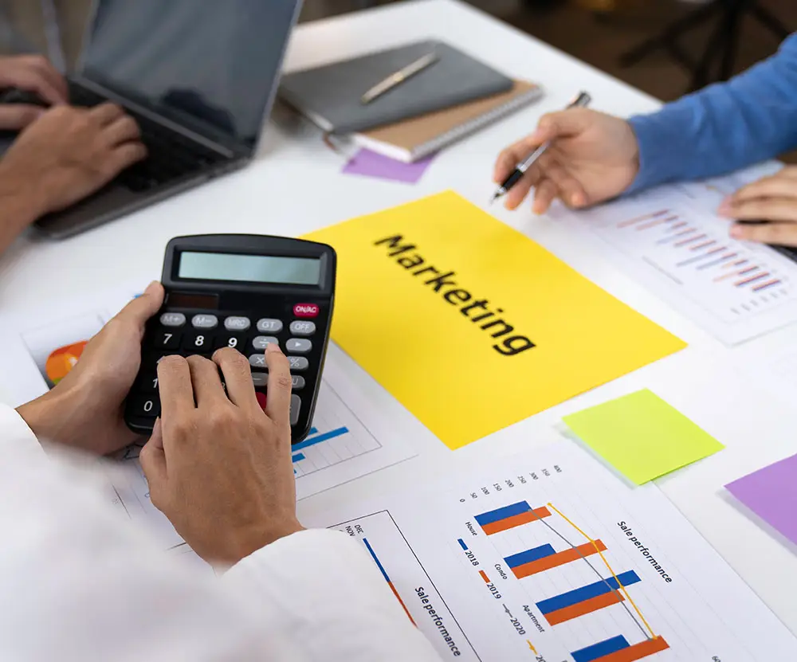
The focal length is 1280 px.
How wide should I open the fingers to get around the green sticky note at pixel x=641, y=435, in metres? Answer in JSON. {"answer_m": 0.062}
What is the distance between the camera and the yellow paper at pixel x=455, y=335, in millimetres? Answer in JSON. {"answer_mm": 952}
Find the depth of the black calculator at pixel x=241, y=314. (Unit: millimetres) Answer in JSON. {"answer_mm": 900}
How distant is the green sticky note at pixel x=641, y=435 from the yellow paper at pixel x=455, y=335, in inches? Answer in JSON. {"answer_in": 6.4}
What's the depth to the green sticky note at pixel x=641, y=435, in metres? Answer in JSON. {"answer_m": 0.868}
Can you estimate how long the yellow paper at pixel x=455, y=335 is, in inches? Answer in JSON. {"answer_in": 11.5}
